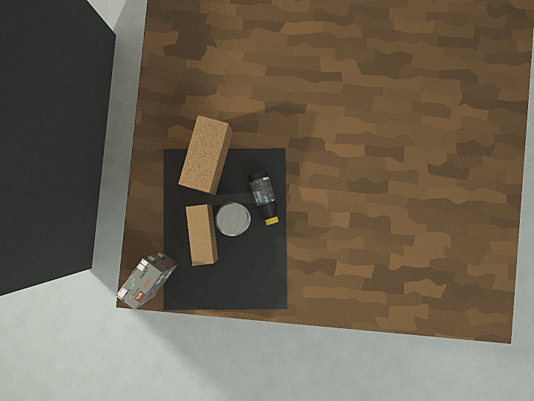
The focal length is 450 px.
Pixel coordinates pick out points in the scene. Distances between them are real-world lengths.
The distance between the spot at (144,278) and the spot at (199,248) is 5 inches.
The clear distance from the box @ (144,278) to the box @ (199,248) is 2 inches.
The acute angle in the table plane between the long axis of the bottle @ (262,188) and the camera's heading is 18°.
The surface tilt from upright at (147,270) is 90°.
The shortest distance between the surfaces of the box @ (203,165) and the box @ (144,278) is 7 inches.
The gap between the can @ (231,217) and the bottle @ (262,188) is 1 inch.
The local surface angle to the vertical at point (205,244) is 90°.
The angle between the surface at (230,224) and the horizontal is 0°.
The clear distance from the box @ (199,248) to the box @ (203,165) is 1 inch.
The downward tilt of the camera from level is 88°.
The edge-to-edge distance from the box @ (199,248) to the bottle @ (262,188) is 4 inches.
